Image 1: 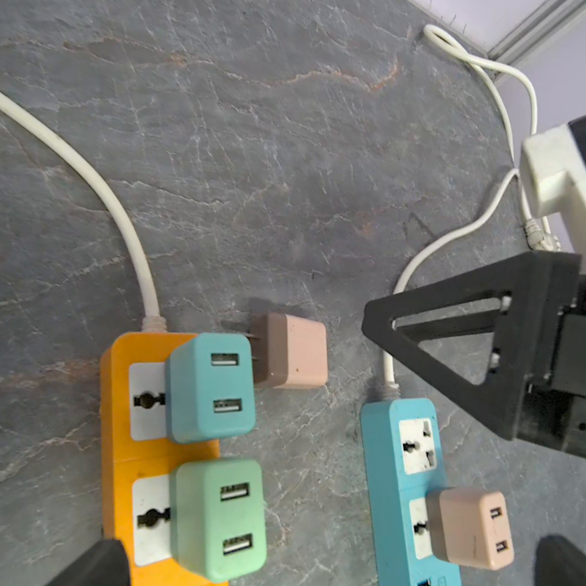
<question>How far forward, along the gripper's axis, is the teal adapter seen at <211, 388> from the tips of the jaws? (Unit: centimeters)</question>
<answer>7.9</answer>
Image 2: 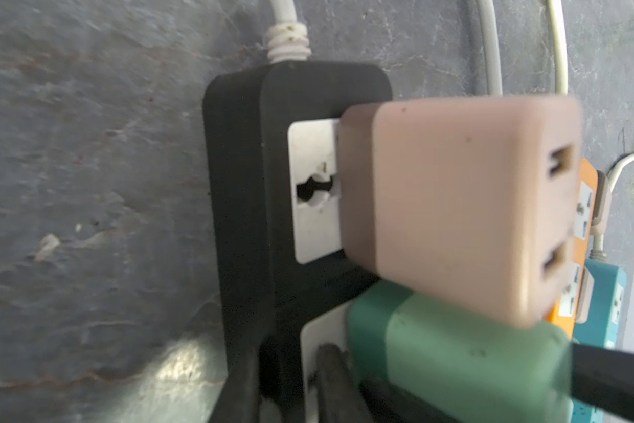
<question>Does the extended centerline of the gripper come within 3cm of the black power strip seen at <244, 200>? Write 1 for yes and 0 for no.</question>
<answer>0</answer>
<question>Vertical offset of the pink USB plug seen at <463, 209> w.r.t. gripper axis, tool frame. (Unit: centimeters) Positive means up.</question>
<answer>5.2</answer>
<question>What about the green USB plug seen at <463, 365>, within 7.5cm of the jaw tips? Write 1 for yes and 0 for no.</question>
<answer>1</answer>
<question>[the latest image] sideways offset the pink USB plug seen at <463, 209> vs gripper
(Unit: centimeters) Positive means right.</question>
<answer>3.6</answer>
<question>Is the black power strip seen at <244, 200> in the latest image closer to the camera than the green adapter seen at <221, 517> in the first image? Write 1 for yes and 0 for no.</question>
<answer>1</answer>
